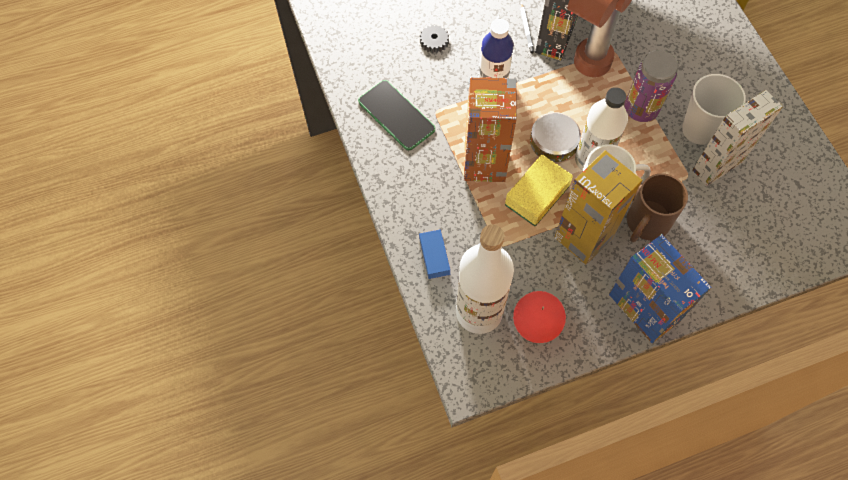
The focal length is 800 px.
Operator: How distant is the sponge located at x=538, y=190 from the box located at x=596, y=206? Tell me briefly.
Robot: Estimated: 0.19 metres.
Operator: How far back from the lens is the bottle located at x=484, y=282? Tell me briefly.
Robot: Close to 1.10 metres.
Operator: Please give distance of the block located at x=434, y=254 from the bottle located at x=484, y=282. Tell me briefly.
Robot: ~0.23 metres
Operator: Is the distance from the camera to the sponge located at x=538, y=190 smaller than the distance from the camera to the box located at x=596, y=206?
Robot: no
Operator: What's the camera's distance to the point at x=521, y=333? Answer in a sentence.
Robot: It's 1.24 metres away.
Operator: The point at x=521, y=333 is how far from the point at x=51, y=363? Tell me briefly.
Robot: roughly 1.44 metres
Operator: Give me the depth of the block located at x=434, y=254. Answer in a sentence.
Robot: I'd estimate 1.32 metres.
